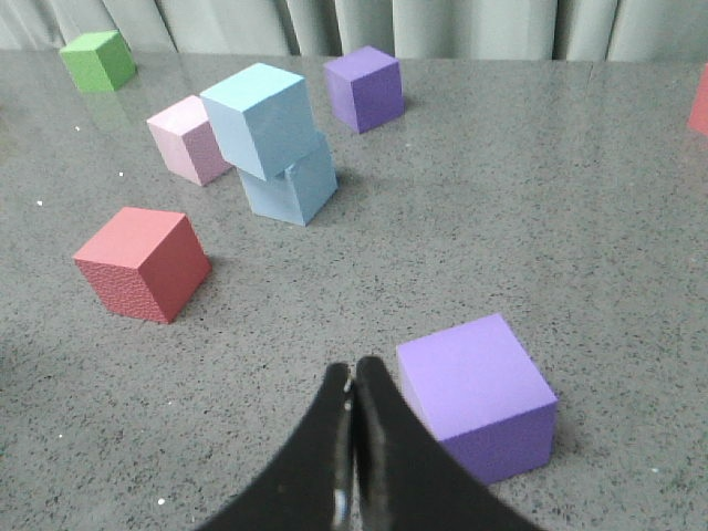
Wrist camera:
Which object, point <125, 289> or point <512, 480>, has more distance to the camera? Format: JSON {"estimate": "point <125, 289>"}
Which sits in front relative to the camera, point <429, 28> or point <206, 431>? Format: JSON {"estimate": "point <206, 431>"}
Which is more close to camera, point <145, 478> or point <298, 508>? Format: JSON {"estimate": "point <298, 508>"}
